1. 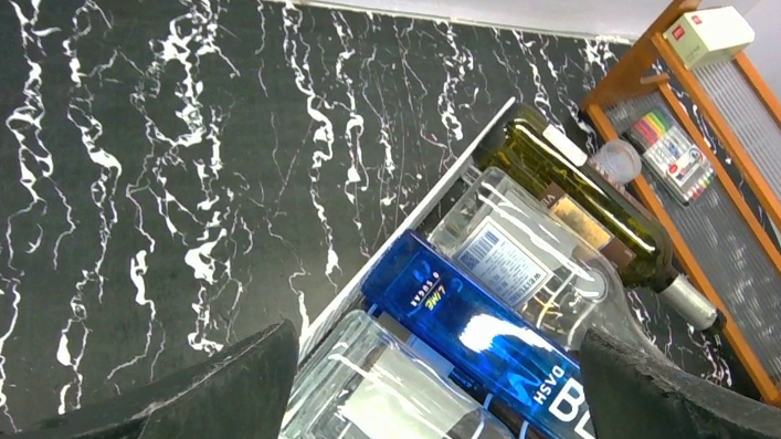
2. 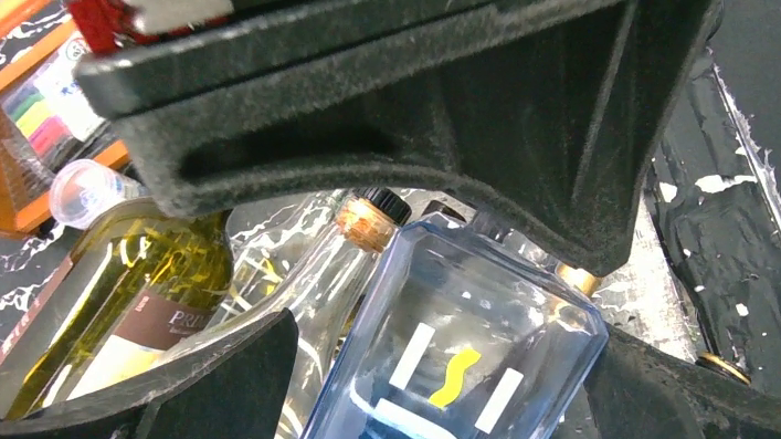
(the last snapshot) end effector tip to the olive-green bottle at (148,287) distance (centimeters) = 16.3
